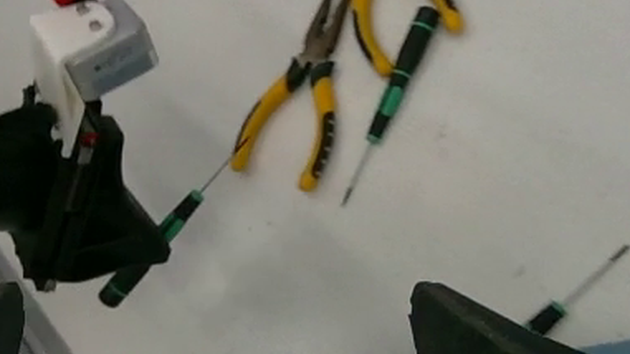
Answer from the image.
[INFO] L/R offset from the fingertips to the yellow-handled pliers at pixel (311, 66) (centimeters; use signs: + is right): 6.9
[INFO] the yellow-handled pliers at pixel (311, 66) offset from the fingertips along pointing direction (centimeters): 30.6
